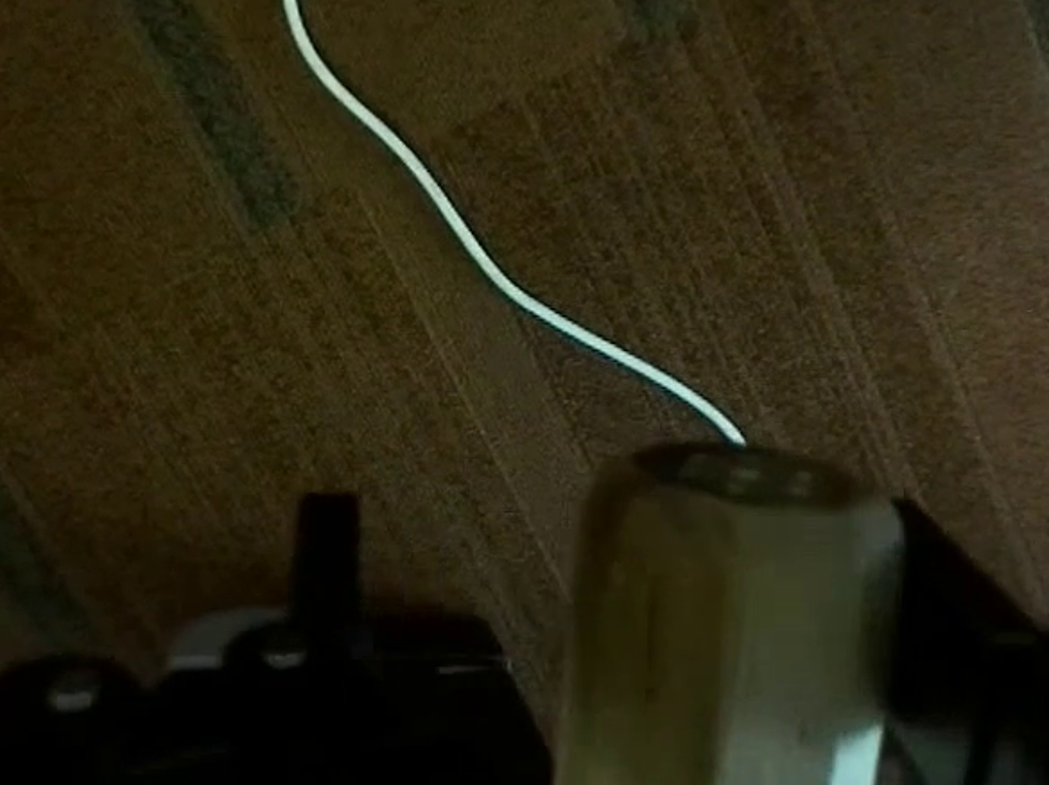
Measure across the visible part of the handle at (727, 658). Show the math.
Physical size ≈ 3.5 cm
Opposite edges: (569, 641), (884, 675)
Apparent size = √((884 - 569)² + (675 - 641)²) = 317 px
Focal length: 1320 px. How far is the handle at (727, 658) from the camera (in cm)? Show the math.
Depth = focal length × physical size / apparent size = 1320 × 3.5 / 317 = 14.6 cm
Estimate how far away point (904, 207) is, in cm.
103.2
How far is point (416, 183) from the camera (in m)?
0.976
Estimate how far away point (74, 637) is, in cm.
102.7
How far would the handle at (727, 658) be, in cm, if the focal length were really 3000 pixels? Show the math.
Depth = focal length × physical size / apparent size = 3000 × 3.5 / 317 = 33.1 cm
